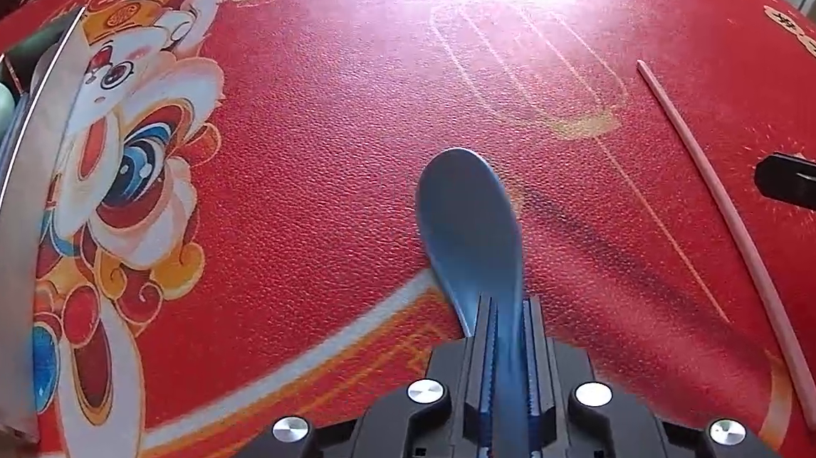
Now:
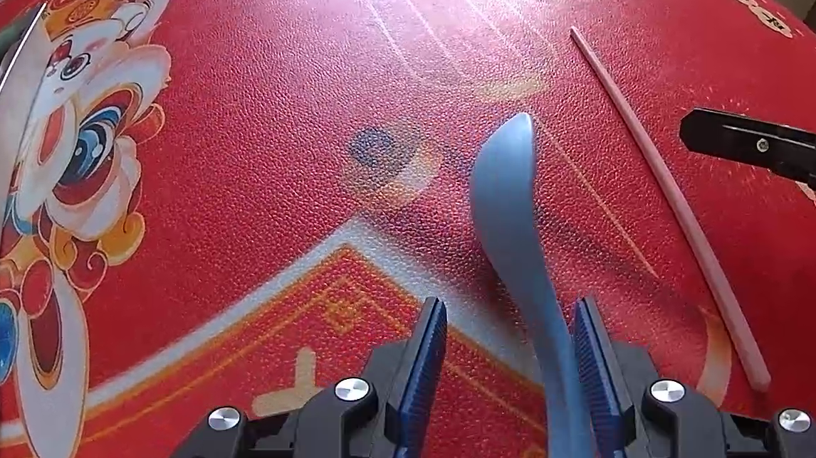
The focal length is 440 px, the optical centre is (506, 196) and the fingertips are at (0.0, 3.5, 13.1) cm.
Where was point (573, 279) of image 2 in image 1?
[653, 326]
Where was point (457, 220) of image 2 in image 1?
[542, 266]
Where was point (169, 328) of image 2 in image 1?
[237, 371]
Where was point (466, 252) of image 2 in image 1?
[553, 299]
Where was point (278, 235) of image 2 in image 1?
[355, 276]
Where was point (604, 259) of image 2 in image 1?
[682, 305]
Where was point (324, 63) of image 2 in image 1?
[392, 90]
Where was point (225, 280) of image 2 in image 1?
[299, 323]
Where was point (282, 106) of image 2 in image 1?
[350, 134]
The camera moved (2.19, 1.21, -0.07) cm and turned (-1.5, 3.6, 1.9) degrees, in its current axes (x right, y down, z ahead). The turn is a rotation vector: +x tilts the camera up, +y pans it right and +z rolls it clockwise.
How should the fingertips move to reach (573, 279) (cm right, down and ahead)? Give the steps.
In image 1: (653, 326)
Lens distortion: too large to triangulate
Depth ≈ 15.5 cm
Right of the camera = (x - centre x) · depth / focal length = (573 - 506) · 15.5 / 440 = 2.4 cm
Down from the camera = (y - centre y) · depth / focal length = (279 - 196) · 15.5 / 440 = 2.9 cm
From the fingertips = (right, down, depth) - fingertips = (2.4, 2.9, 15.5) - (0.0, 3.5, 13.1) = (2.4, -0.6, 2.4) cm
If I closed now, would that point be between the fingertips? no
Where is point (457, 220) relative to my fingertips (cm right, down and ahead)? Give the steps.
In image 1: (542, 266)
Lens distortion: small
Corrected for the turn = (542, 266) rotated by (1.5, -3.6, -1.9) degrees = (516, 253)
Shift in x = 516 - 457 = 59 px
Pixels from centre = 516 - 506 = 10 px
Depth = (focal length · move right - pixels from centre · move ahead) / shift = (440 · 2.19 - 10 · (-0.07)) / 59 = (963.6 - (-0.7)) / 59 = 964.3 / 59 = 16.3 cm
Right of the camera = (x - centre x) · depth / focal length = (457 - 506) · 16.3 / 440 = -1.8 cm
Down from the camera = (y - centre y) · depth / focal length = (220 - 196) · 16.3 / 440 = 0.9 cm
From the fingertips = (right, down, depth) - fingertips = (-1.8, 0.9, 16.3) - (0.0, 3.5, 13.1) = (-1.8, -2.6, 3.2) cm
If I closed now, would that point be between the fingertips? no
